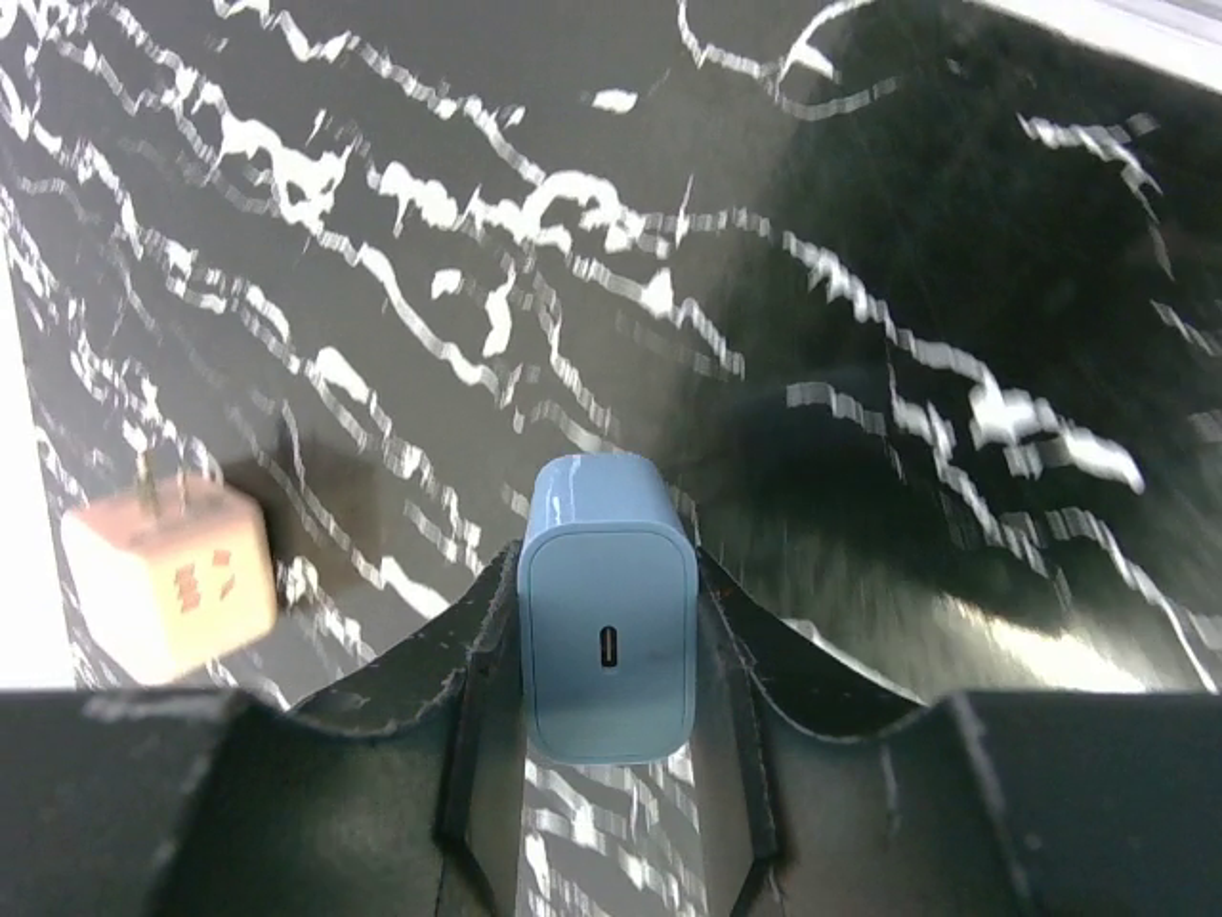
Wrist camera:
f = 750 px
Measured across, the beige cube comes to 7.8 cm.
